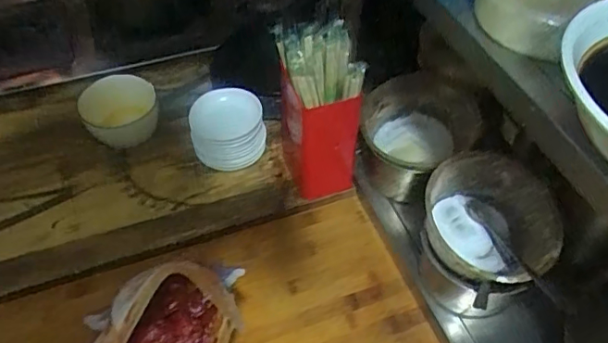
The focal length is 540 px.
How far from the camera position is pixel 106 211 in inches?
27.60

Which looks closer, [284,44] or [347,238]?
[284,44]

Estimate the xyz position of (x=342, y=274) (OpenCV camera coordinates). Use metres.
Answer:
(0.048, 0.126, 0.656)

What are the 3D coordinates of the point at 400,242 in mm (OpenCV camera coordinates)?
(127, 93, 704)

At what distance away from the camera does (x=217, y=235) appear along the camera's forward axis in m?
0.691

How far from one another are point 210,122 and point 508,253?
40.6cm

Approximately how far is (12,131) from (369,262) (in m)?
0.555

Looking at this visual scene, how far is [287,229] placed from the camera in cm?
69.5

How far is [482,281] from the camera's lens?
52.5 cm

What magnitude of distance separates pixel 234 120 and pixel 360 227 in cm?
21.6

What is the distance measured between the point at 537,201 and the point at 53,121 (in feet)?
2.210

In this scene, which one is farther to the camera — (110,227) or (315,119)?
(110,227)

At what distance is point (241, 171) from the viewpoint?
0.738 m

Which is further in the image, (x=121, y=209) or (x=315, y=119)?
(x=121, y=209)

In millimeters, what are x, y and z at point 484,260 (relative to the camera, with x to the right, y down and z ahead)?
(195, 97, 576)

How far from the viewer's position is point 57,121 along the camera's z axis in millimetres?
795

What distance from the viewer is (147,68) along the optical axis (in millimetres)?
893

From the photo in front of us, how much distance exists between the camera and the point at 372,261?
670 mm

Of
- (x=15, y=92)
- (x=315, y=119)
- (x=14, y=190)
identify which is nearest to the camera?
(x=315, y=119)

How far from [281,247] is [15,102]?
18.91 inches

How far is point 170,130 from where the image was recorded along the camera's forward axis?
2.751ft

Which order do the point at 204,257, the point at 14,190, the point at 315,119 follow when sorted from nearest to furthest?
1. the point at 315,119
2. the point at 204,257
3. the point at 14,190

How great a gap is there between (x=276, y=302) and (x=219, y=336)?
18.0 cm
